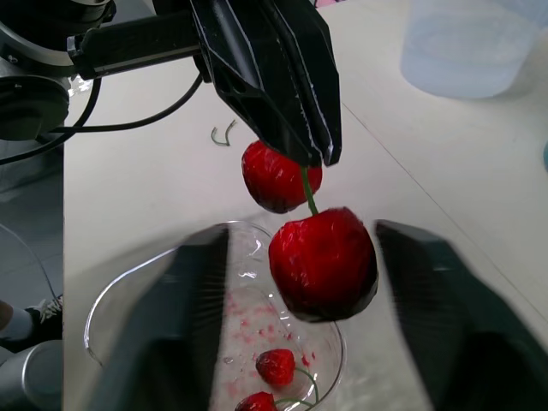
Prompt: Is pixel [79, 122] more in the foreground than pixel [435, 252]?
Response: No.

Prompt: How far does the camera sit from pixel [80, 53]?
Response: 12.8 cm.

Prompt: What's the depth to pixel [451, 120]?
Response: 43.6 cm.

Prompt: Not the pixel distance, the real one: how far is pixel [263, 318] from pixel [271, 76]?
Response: 25.6 cm.

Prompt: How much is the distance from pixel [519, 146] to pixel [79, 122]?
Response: 46.9 cm.

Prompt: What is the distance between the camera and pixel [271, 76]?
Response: 7.3 cm.

